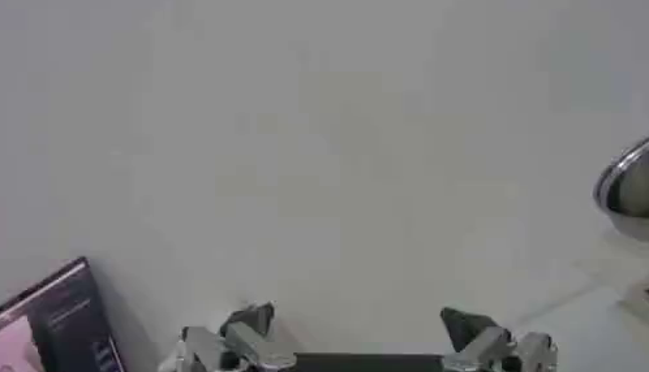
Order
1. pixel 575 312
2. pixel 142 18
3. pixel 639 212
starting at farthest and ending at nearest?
pixel 142 18, pixel 575 312, pixel 639 212

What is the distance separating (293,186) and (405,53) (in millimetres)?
262

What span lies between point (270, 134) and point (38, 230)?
474 mm

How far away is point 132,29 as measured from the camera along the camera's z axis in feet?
2.305

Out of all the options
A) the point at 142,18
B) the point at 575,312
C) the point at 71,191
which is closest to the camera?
the point at 575,312

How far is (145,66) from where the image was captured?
707 millimetres

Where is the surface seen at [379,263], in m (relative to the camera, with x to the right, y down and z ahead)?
(0.089, 0.125, 0.683)

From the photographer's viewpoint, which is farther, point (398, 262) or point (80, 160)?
point (80, 160)

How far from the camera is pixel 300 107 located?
66.9 centimetres

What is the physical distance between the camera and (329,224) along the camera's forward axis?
689 millimetres

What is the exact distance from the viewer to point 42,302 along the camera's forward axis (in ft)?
2.560

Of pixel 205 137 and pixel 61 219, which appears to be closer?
pixel 205 137

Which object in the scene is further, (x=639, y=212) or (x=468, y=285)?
(x=468, y=285)

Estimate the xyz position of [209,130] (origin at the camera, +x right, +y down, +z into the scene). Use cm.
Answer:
(-18.5, -8.8, 70.3)

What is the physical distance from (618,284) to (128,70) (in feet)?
2.362

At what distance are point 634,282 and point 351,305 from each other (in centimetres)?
47.7

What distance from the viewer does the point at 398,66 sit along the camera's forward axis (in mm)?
634

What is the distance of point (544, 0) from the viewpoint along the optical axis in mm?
584

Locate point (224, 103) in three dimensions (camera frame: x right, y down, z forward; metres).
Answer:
(-0.157, -0.130, 0.691)

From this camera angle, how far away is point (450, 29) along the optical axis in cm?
61.3

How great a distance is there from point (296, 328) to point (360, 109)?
0.380 metres

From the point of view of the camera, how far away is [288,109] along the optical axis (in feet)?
2.210

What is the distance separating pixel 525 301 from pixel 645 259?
0.399 m
